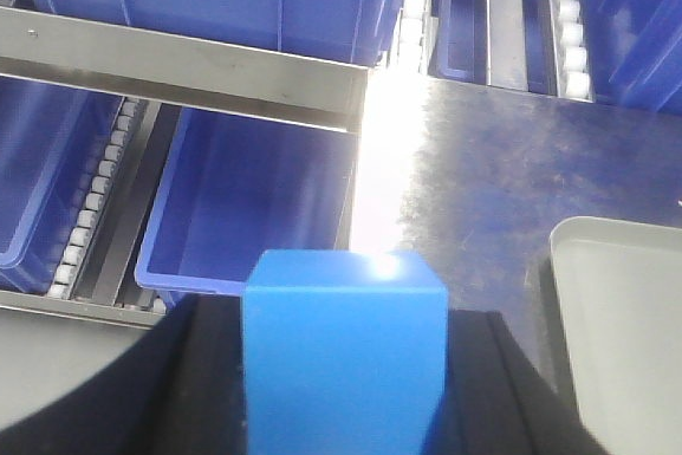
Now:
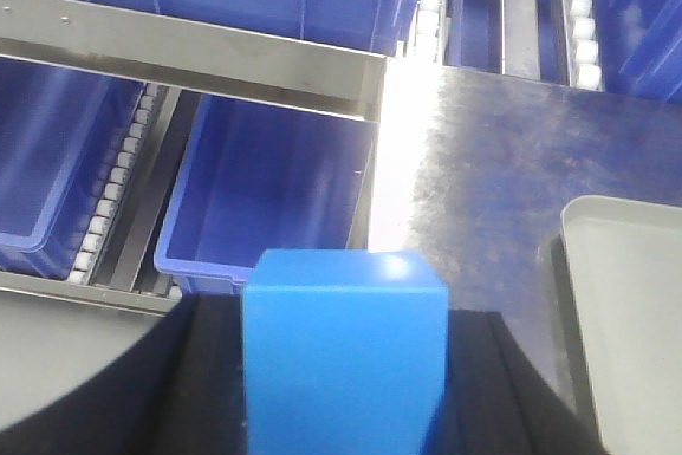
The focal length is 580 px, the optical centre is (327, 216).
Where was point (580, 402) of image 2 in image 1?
hidden
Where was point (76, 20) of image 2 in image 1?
[43, 33]
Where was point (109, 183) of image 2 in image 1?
[90, 193]
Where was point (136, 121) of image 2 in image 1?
[118, 128]
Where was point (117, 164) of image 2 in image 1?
[99, 173]
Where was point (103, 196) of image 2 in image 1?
[84, 207]
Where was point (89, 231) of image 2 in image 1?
[70, 242]
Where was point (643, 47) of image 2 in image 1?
[634, 55]
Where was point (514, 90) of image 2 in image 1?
[501, 102]
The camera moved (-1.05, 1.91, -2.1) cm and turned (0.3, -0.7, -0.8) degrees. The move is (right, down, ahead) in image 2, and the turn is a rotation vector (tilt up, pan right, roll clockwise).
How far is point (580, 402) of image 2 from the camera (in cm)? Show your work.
In image 1: hidden, so can't triangulate
Depth by eye ≈ 33.5 cm
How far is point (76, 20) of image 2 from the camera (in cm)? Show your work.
In image 1: (43, 33)
Lens distortion: small
With the camera's turn undone = (43, 33) rotated by (-0.3, 0.7, 0.8) degrees = (55, 34)
Disparity in x = 55 − 76 = -21 px
Pixels from centre = 55 − 327 = -272 px
Depth = (focal length × move right − pixels from centre × move ahead) ÷ disparity = (580 × (-1.05) − (-272) × (-2.1)) ÷ (-21) = (-609 − 571.2) ÷ (-21) = -1180.2 ÷ (-21) = 56.2 cm
